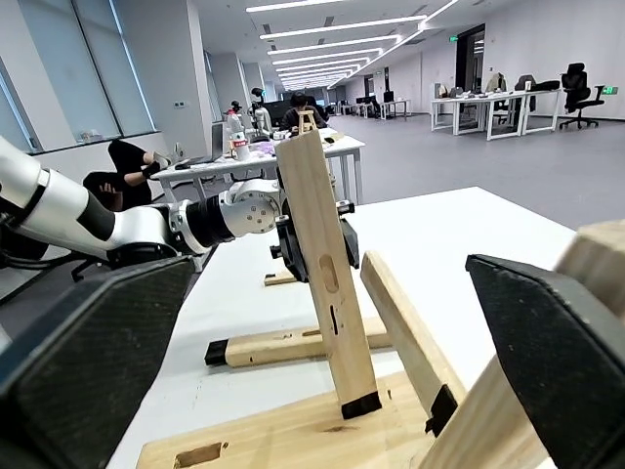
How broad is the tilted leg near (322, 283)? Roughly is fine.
~3 cm.
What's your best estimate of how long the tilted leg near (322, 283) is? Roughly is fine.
~24 cm.
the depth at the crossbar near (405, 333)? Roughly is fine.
~19 cm.
